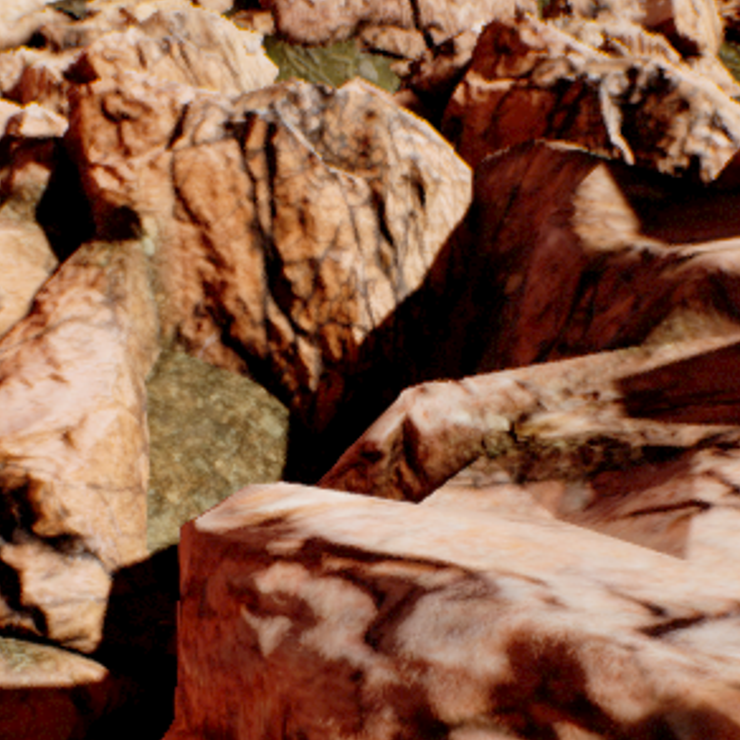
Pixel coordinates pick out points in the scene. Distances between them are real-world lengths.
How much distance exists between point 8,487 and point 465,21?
30737 millimetres

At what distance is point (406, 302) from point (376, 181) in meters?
3.43

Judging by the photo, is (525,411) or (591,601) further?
(525,411)

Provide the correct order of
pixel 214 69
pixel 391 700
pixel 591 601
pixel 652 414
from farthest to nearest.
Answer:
pixel 214 69
pixel 652 414
pixel 591 601
pixel 391 700

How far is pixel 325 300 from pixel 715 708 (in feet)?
63.4

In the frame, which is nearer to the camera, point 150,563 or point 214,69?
point 150,563

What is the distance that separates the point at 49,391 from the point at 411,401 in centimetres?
900

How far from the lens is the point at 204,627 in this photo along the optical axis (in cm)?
727

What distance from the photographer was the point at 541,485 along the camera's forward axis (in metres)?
11.7

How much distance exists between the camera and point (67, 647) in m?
14.6

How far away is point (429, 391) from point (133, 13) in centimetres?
2607

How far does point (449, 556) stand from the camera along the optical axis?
6.74 meters

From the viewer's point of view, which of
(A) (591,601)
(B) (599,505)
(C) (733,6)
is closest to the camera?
(A) (591,601)

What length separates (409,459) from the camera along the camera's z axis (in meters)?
13.3

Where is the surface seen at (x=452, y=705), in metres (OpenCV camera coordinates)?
(0.55, 2.22, 5.04)

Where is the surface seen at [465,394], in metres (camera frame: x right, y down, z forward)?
(1.60, 0.51, 13.94)

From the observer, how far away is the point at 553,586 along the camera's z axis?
6.15 metres

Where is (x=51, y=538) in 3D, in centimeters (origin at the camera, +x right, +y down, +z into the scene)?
(-631, 339, 1554)

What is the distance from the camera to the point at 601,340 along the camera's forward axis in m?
16.2

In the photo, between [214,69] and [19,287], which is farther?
[214,69]

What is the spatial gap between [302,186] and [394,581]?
732 inches

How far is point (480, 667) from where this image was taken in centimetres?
523

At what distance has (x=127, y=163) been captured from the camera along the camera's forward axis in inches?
931
